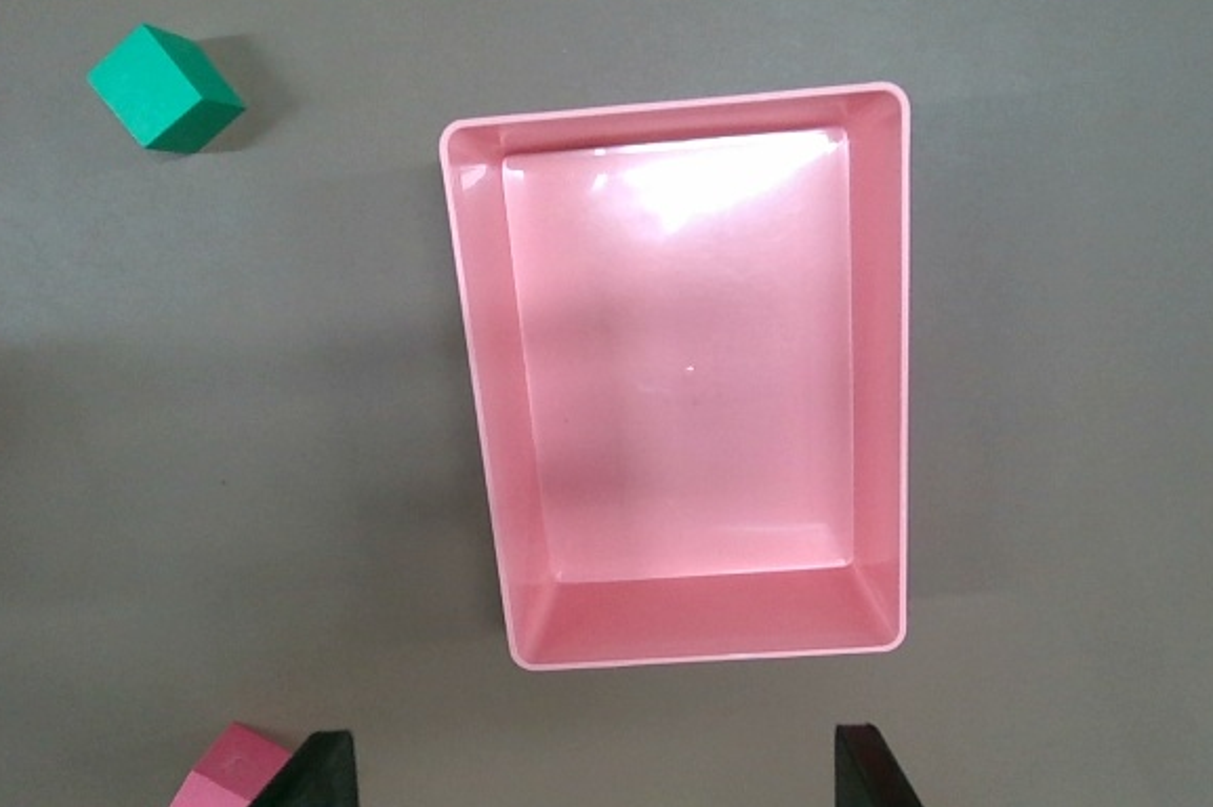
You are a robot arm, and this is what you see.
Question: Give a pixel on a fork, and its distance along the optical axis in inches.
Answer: This image doesn't seem to have a fork in it.

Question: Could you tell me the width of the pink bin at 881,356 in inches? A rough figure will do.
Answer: Probably around 10 inches.

